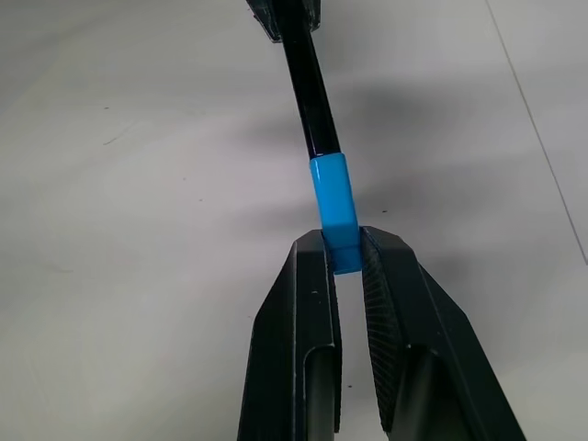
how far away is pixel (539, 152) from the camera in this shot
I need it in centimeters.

22.5cm.

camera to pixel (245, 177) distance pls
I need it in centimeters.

19.2cm.

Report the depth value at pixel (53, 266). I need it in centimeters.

17.6cm.

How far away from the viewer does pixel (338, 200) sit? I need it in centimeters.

9.7cm.

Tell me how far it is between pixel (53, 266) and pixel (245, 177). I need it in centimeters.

10.4cm.

